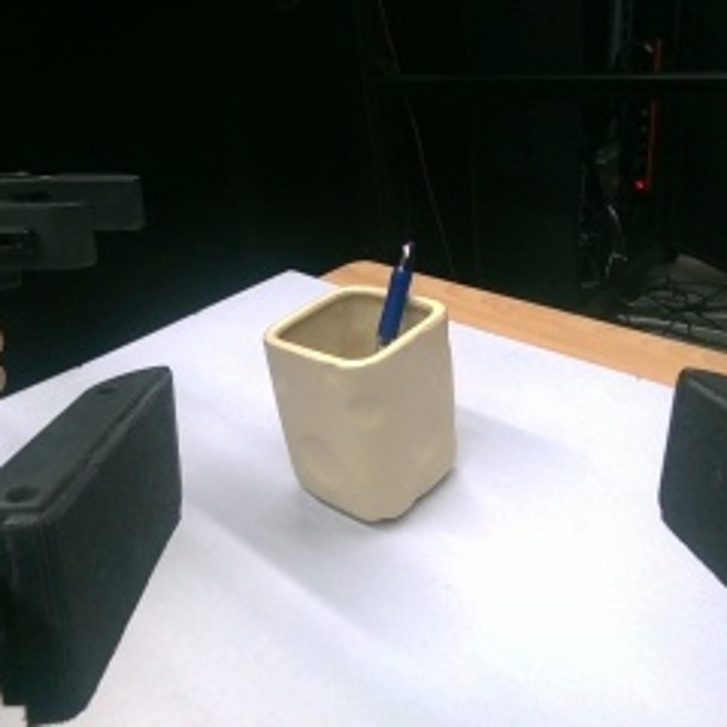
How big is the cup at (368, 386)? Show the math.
Actual size: about 13.7 cm
Edges: (343, 287), (401, 517)
Size in pixels = sqrt((401 - 343)^2 + (517 - 287)^2) = 237 px
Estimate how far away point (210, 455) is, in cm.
45.1
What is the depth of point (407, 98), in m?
1.474
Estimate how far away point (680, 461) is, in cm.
9.2
